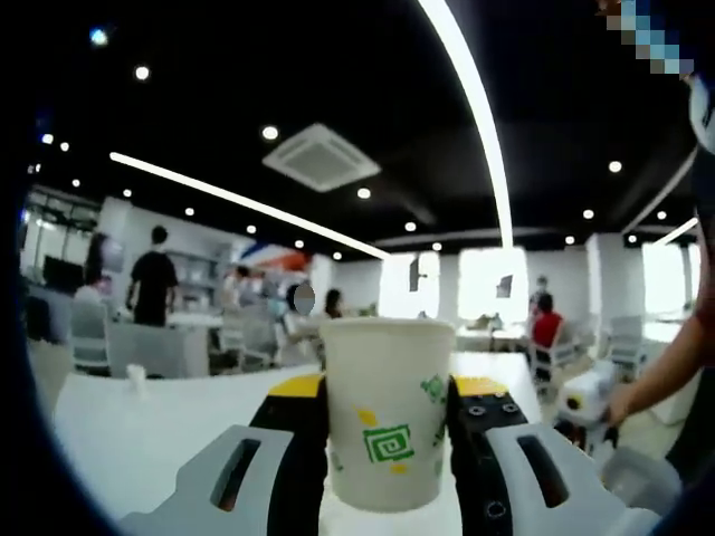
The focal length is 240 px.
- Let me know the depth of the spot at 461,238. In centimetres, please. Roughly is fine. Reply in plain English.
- Measured from the camera, the spot at 461,238 is 490 cm away.
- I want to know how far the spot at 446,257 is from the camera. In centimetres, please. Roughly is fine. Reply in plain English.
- The depth of the spot at 446,257 is 582 cm.
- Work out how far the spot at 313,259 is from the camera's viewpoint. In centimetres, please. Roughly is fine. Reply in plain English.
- The distance between the lens and the spot at 313,259 is 662 cm.
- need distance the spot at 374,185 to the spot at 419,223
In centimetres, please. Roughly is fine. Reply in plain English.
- Going straight from the spot at 374,185 to the spot at 419,223 covers 165 cm.
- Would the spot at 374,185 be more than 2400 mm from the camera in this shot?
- Yes.
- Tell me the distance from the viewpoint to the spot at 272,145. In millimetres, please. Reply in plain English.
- Looking through the camera, the spot at 272,145 is about 2213 mm away.
